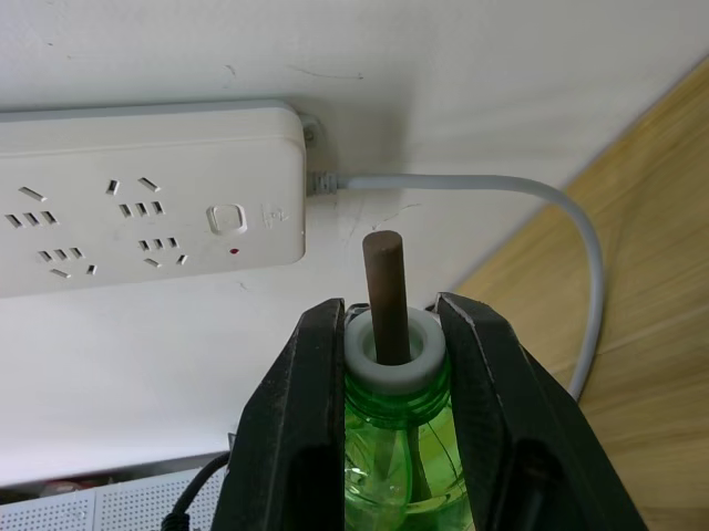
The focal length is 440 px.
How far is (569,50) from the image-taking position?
185 mm

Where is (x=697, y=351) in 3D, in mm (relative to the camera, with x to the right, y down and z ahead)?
(165, 39, 204)

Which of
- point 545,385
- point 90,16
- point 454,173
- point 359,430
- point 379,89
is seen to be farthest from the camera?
point 454,173

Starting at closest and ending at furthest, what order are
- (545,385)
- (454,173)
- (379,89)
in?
(545,385)
(379,89)
(454,173)

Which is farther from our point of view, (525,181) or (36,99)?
(525,181)

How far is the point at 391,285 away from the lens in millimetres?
83

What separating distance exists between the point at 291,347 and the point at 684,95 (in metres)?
0.242

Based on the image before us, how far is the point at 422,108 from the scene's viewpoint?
19.8 centimetres

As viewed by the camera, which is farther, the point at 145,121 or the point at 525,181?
the point at 525,181

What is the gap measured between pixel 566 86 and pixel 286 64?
13.3 cm

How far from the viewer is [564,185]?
0.274 m

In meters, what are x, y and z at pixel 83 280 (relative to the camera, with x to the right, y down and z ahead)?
(-0.129, 0.005, 0.204)

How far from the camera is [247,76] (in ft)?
0.541

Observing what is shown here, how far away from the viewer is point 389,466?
0.089m

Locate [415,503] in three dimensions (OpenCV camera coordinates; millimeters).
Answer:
(13, 50, 92)

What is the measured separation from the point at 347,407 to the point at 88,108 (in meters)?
0.154

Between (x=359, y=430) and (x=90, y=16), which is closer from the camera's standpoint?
(x=359, y=430)

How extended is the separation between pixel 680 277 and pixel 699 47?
0.354 feet

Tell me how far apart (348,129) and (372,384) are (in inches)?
5.74

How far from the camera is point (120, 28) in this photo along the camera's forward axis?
13.9 cm

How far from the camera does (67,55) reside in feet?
0.472

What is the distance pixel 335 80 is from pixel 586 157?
166 mm

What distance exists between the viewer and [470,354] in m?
0.076
